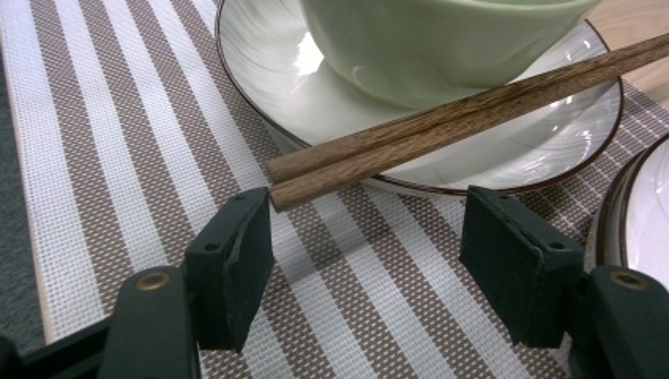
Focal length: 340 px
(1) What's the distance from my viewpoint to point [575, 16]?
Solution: 102 mm
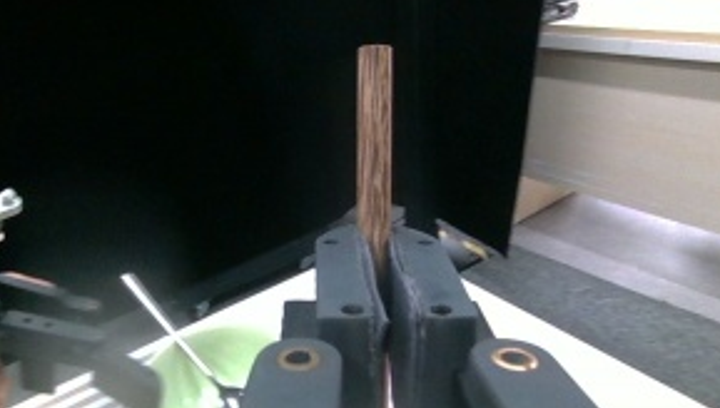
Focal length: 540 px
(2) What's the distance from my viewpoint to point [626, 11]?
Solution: 1770 mm
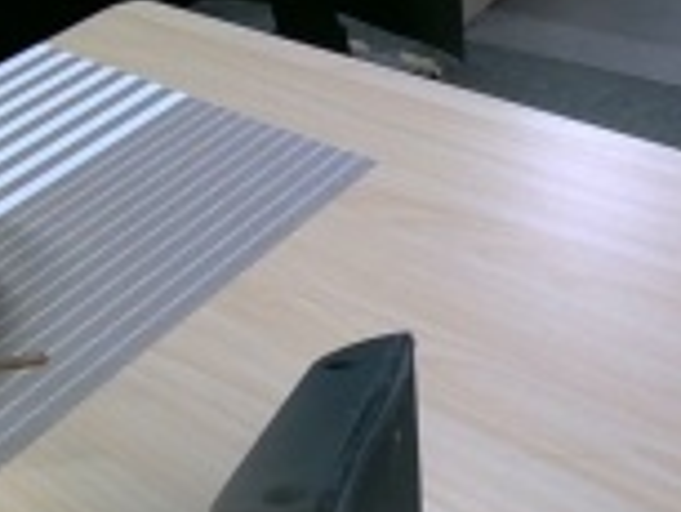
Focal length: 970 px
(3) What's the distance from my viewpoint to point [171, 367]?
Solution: 431 mm
